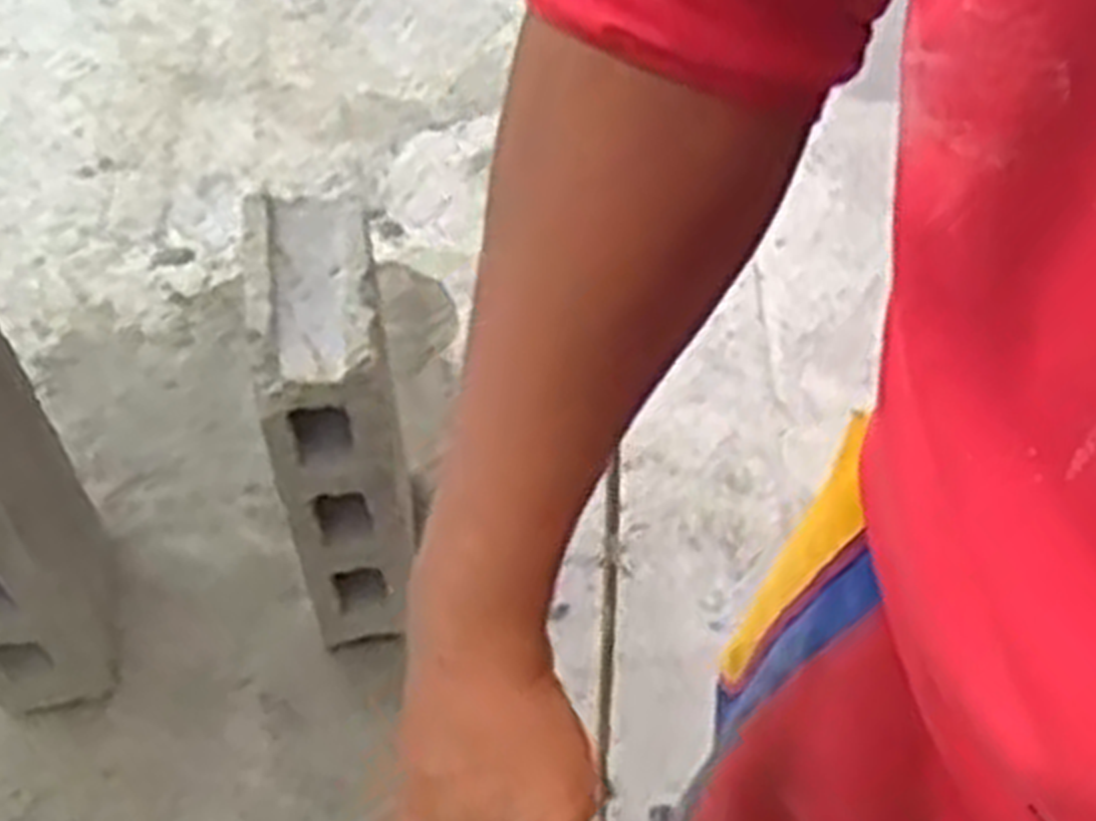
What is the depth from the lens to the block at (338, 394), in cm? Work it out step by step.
Edges: (292, 199), (367, 641)
Real size across the line of sight ≈ 37.9 cm
Size in the image = √((367 − 292)² + (641 − 199)²) = 448 px
Focal length ≈ 1500 px
Distance from the camera = focal length × real size ÷ size in the image = 1500 × 37.9 ÷ 448 = 126.9 cm
